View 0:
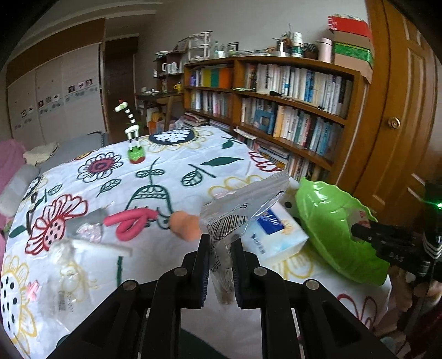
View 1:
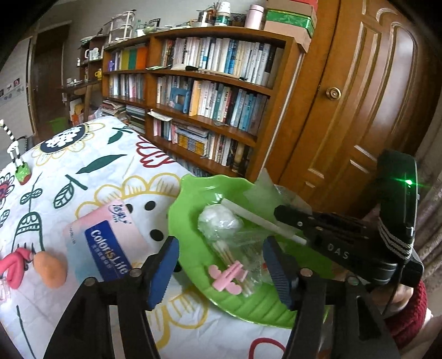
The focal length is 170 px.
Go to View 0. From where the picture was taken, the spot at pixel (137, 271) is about 0.196 m away.
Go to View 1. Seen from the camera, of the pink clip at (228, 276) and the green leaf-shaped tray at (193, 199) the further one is the green leaf-shaped tray.
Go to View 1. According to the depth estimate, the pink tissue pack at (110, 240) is 0.135 m from the camera.
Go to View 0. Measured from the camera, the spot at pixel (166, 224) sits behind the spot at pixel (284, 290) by 0.201 m.
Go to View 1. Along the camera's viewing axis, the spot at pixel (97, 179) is 0.243 m out.
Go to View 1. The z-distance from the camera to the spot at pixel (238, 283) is 0.167 m.
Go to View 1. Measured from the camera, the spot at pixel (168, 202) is 0.248 m away.
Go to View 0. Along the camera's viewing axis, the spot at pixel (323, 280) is 0.198 m out.
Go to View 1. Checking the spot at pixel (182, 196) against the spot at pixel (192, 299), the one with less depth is the spot at pixel (192, 299).
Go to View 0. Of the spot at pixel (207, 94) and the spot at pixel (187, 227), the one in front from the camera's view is the spot at pixel (187, 227).
